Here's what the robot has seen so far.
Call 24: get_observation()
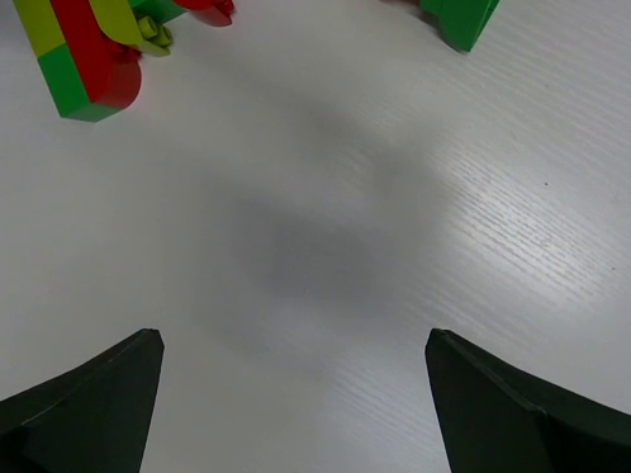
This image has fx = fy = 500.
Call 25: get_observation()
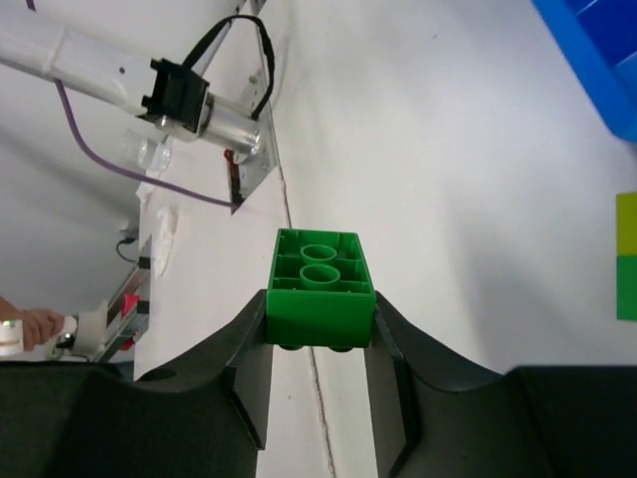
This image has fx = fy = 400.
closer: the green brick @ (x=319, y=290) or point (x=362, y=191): The green brick @ (x=319, y=290).
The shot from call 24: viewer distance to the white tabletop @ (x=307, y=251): 27.6 centimeters.
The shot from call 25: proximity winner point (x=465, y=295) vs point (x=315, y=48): Point (x=465, y=295).
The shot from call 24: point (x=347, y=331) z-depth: 27.8 centimeters.
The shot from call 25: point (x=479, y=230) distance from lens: 28.5 centimeters.
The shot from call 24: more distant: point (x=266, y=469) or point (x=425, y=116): Point (x=266, y=469).
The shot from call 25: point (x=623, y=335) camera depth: 20.6 centimeters.
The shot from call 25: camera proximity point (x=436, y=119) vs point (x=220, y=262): Point (x=436, y=119).
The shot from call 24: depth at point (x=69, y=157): 29.3 centimeters.
